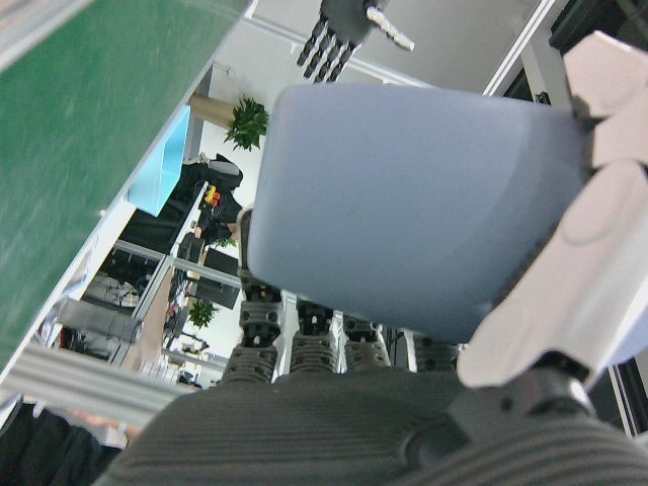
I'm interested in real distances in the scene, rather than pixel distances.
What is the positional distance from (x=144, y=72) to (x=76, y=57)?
0.465ft

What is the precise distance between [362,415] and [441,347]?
0.085 meters

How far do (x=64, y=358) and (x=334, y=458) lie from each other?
658mm

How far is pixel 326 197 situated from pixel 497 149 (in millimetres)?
38

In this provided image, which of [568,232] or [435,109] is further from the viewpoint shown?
[435,109]

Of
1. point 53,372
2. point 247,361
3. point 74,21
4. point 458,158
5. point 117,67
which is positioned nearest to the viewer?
point 458,158

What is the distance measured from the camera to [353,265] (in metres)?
0.108

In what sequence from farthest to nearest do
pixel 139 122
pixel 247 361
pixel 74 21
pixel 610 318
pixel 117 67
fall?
pixel 139 122 > pixel 117 67 > pixel 74 21 > pixel 247 361 > pixel 610 318

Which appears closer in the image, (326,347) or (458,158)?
(458,158)

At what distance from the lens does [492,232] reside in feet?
0.324

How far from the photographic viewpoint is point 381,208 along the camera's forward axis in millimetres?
102

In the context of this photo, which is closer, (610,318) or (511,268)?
(610,318)

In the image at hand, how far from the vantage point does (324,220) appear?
10.6 centimetres

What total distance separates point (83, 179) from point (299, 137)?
36.8 cm

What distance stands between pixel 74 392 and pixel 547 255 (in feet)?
2.110

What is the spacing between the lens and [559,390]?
0.070 m

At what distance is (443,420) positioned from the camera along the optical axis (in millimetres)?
83

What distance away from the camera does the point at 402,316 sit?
0.115 m

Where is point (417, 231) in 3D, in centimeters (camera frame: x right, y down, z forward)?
(2.0, -0.3, 10.1)

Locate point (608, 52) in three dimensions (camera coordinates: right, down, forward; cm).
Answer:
(5.9, -4.1, 9.8)

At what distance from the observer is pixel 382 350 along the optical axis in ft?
0.624

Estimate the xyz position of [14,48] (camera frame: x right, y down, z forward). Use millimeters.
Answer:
(-185, -118, 278)

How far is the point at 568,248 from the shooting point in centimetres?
7.9
